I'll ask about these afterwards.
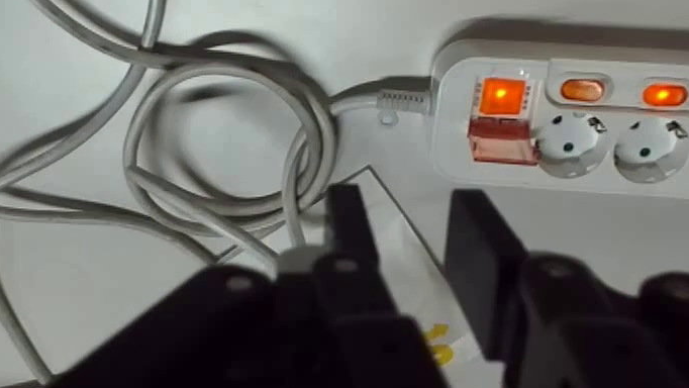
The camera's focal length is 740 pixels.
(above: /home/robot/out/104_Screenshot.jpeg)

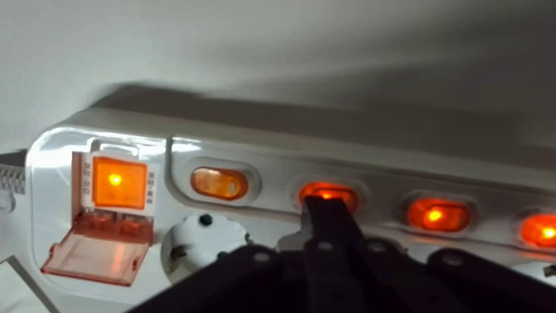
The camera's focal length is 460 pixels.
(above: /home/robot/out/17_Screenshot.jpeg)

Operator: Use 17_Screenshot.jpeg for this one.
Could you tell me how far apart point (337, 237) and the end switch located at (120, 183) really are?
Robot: approximately 8.8 cm
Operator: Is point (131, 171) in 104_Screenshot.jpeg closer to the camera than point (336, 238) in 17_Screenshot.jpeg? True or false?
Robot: false
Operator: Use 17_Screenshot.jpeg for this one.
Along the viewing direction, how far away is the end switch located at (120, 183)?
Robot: approximately 17.4 cm
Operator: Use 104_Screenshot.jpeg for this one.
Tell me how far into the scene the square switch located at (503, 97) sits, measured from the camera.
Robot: approximately 40.7 cm
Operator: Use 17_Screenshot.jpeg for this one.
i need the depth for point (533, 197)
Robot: approximately 17.3 cm
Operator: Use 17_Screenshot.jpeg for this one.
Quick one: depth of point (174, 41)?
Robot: approximately 19.6 cm
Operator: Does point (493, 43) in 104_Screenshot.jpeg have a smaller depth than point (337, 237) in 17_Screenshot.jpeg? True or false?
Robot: false
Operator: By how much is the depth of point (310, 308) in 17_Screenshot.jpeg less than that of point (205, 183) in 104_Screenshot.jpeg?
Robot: 38.1 cm
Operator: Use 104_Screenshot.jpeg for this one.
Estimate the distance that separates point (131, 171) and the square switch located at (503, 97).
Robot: approximately 22.1 cm
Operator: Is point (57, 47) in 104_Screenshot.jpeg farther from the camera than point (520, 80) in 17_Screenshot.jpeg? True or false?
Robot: true
